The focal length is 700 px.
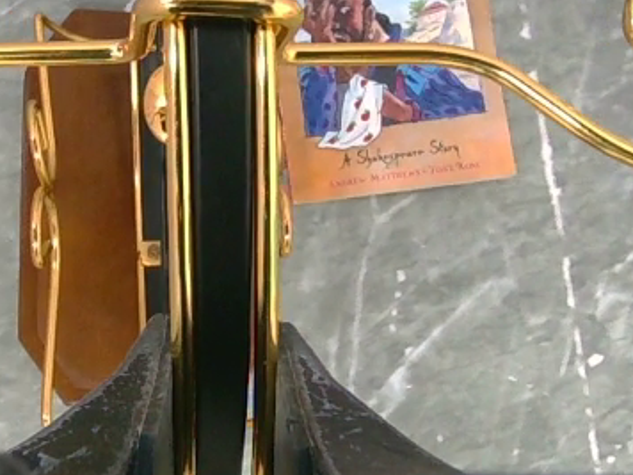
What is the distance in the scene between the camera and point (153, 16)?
111 mm

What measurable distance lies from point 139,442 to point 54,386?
0.977 ft

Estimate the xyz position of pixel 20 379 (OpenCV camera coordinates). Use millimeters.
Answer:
(-166, 80, 373)

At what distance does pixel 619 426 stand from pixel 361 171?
0.218 meters

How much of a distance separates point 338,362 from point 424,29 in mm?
200

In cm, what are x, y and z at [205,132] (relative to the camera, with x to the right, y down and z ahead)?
(-1.9, -1.7, 11.4)

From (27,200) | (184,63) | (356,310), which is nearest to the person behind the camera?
(184,63)

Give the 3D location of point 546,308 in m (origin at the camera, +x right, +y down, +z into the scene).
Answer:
(0.135, 0.042, 0.429)

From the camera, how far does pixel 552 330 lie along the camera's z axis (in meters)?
0.429

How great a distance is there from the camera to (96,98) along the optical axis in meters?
0.363

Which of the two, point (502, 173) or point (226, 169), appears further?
point (502, 173)

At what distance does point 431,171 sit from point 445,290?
0.070 metres

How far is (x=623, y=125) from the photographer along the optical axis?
1.446 ft

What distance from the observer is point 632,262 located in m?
0.439

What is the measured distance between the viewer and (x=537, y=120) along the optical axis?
1.416ft

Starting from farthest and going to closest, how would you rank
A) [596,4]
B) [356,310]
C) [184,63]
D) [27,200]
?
[596,4]
[356,310]
[27,200]
[184,63]

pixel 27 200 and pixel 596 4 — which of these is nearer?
pixel 27 200

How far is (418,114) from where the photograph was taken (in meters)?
0.410

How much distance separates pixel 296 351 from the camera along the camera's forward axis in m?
0.122

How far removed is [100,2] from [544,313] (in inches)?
12.47

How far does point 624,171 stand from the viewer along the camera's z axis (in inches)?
17.32

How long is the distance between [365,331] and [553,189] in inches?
5.58

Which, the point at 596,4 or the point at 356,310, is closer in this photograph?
the point at 356,310
